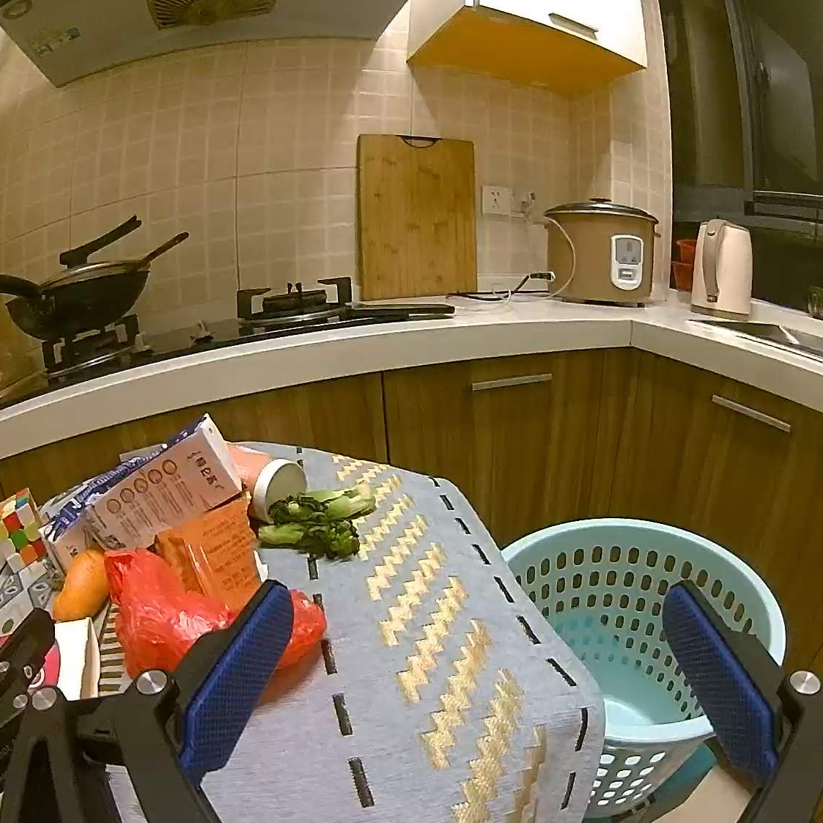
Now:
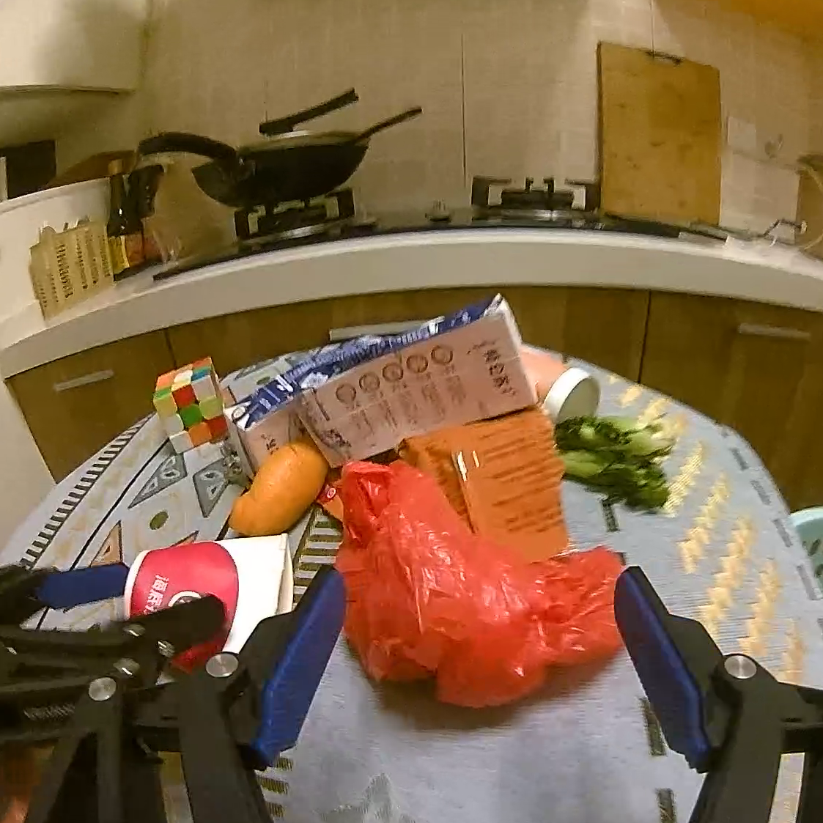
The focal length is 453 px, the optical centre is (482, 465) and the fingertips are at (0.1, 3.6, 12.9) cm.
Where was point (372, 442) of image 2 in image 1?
[139, 541]
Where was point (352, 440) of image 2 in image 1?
[125, 542]
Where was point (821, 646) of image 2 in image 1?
[516, 638]
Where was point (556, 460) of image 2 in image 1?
[250, 531]
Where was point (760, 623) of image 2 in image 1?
[438, 627]
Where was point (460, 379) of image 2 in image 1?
[185, 483]
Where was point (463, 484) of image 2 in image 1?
[193, 560]
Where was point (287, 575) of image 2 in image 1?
[92, 647]
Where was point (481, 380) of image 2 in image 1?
[198, 482]
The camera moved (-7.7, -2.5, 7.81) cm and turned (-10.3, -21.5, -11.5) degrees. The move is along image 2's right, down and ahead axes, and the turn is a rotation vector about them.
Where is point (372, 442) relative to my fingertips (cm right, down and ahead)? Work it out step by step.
Match in image 1: (139, 541)
Lens distortion: too large to triangulate
Depth by eye ≈ 25.4 cm
Right of the camera = (x − centre x) × depth ÷ focal length = (372 − 482) × 25.4 ÷ 453 = -6.2 cm
Down from the camera = (y − centre y) × depth ÷ focal length = (442 − 465) × 25.4 ÷ 453 = -1.3 cm
Offset = (right, down, depth) − fingertips = (-6.2, -1.3, 25.4) − (0.1, 3.6, 12.9) = (-6.3, -4.9, 12.5) cm
If I closed now, would that point be between the fingertips? no
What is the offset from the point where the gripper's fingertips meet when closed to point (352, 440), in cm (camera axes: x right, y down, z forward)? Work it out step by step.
Match in image 1: (125, 542)
Lens distortion: too large to triangulate
Depth by eye ≈ 25.4 cm
Right of the camera ≈ -7.6 cm
Down from the camera ≈ -1.4 cm
Offset = (right, down, depth) − fingertips = (-7.6, -1.4, 25.4) − (0.1, 3.6, 12.9) = (-7.7, -5.0, 12.5) cm
If I closed now, would that point be between the fingertips? no
